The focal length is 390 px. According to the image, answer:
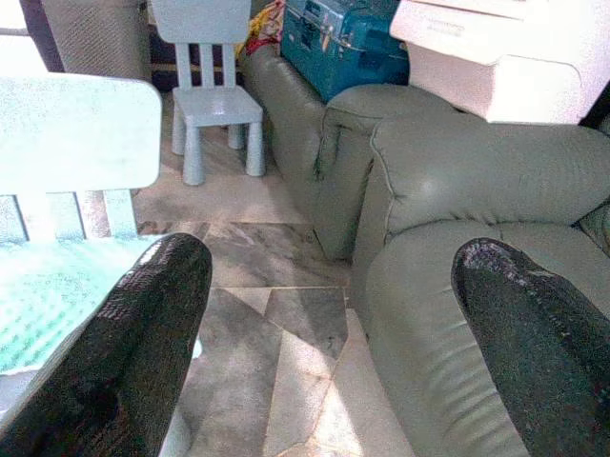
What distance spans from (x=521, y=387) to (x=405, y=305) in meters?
0.618

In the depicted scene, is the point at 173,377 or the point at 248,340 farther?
the point at 248,340

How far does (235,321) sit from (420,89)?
78.7cm

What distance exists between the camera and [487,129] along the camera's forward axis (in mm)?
816

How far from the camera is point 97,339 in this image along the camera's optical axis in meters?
0.061

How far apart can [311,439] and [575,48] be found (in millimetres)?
986

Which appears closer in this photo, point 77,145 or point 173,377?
point 173,377

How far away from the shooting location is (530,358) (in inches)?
2.79

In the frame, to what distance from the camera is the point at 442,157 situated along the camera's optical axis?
29.10 inches

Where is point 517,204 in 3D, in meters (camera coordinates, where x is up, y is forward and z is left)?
(0.048, 0.803, -0.432)

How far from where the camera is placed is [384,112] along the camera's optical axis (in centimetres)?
86.0

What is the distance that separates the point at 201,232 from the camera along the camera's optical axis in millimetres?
1338

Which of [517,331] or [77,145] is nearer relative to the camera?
[517,331]

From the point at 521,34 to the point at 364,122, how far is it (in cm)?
33.8

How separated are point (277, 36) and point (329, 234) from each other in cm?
92.9

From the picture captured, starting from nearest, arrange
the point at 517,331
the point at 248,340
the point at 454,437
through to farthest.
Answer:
1. the point at 517,331
2. the point at 454,437
3. the point at 248,340

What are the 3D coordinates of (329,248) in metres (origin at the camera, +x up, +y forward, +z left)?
(-0.064, 1.205, -0.064)

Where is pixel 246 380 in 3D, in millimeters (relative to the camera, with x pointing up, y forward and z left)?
(-375, 948, 152)

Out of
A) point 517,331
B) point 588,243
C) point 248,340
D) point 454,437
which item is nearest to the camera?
point 517,331

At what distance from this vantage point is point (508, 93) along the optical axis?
2.591 feet

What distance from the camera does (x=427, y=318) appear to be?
632mm

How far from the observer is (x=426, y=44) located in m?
0.877

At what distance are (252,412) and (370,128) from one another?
70.7 centimetres
